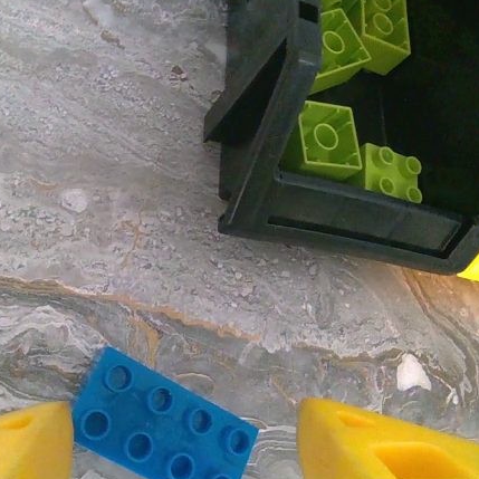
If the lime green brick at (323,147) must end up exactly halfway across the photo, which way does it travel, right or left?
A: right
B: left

B

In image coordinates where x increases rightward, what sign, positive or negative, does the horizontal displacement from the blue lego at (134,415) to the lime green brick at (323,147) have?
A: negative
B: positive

B

